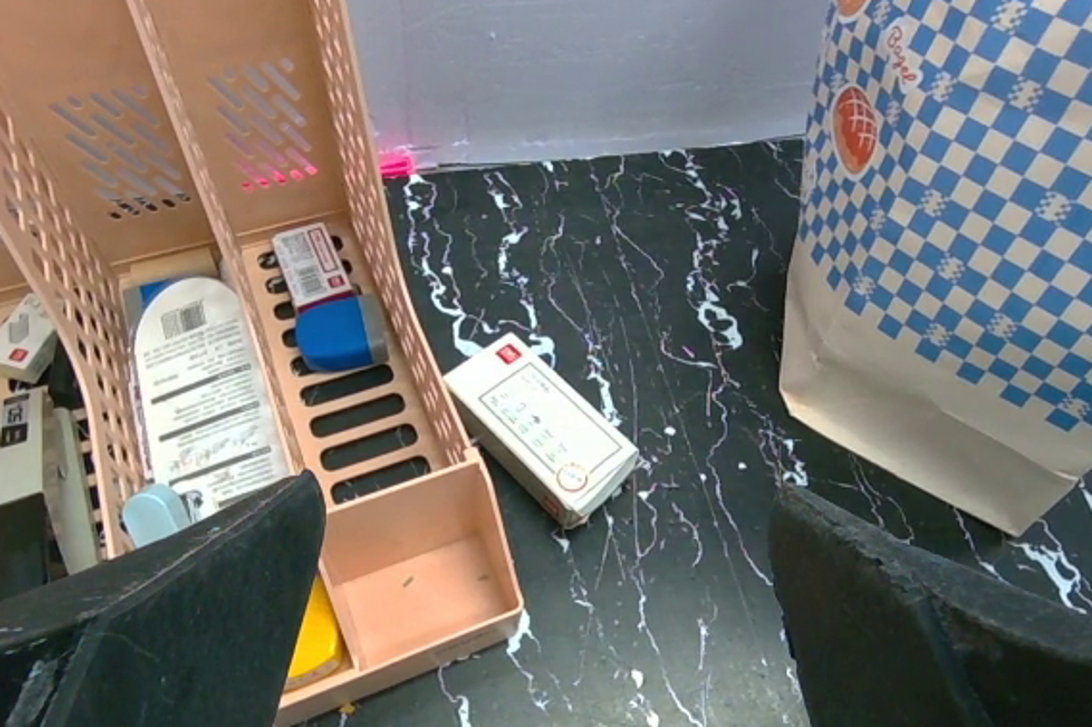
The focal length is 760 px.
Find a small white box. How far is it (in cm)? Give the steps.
Location: (540, 426)
Edge pixels: (469, 357), (610, 498)
Apparent size = √((610 - 469)² + (498 - 357)²) = 199 px
True size ≈ 11.9 cm
Depth = focal length × true size / apparent size = 760 × 11.9 / 199 = 45.4 cm
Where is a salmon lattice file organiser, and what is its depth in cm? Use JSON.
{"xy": [421, 584], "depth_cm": 40.5}
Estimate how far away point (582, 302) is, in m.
0.522
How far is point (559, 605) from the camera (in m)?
0.408
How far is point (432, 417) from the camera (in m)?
0.436
